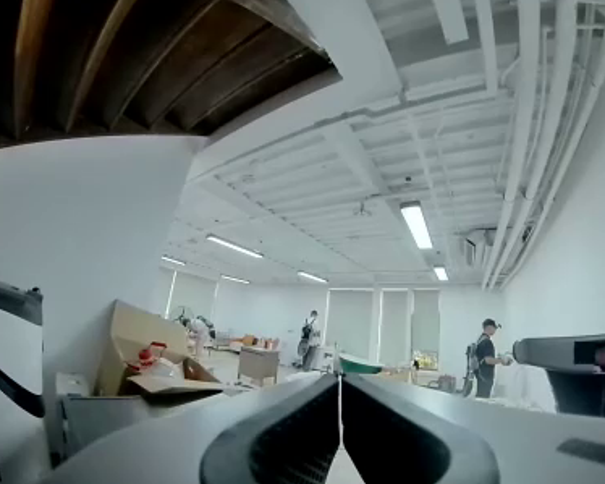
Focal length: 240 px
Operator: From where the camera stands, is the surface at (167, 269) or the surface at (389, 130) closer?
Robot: the surface at (389, 130)
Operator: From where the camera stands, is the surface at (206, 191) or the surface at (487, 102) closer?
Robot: the surface at (487, 102)
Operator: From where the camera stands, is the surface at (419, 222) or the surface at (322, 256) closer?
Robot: the surface at (419, 222)
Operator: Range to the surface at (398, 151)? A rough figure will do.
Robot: approx. 1.9 m
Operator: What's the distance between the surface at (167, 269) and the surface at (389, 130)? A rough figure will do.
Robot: approx. 5.2 m
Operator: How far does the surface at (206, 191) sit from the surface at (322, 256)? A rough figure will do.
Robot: approx. 2.8 m
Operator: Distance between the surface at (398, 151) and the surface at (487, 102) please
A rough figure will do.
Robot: approx. 0.8 m
